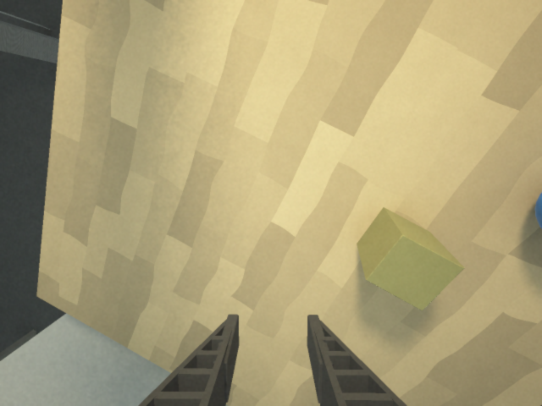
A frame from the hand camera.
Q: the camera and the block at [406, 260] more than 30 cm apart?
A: Nope
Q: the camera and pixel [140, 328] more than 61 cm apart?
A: Nope
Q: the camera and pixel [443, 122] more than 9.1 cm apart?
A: Yep
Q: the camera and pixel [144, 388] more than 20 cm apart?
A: Yep
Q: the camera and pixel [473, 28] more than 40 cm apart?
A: Nope
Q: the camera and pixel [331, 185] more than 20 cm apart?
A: Yep
